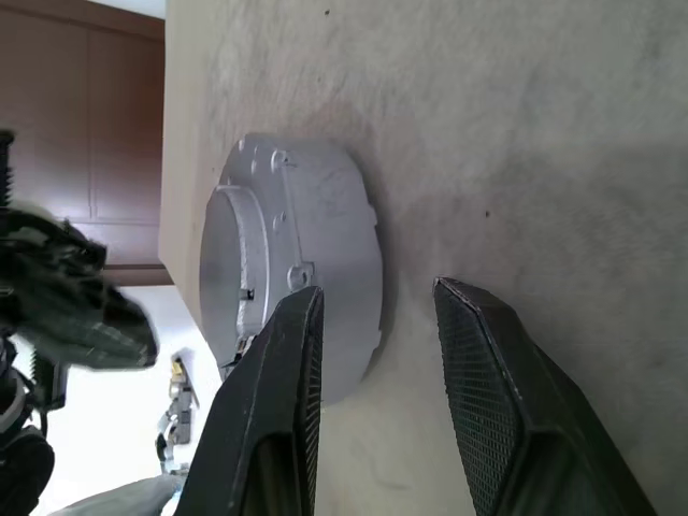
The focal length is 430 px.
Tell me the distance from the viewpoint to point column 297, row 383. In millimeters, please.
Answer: 63mm
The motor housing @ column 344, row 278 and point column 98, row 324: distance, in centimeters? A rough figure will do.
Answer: 8cm
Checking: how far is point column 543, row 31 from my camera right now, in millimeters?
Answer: 81mm
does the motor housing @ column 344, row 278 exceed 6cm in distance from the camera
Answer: yes
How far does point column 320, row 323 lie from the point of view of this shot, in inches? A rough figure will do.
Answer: 3in
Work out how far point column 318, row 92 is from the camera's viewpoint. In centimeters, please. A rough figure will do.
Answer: 17cm
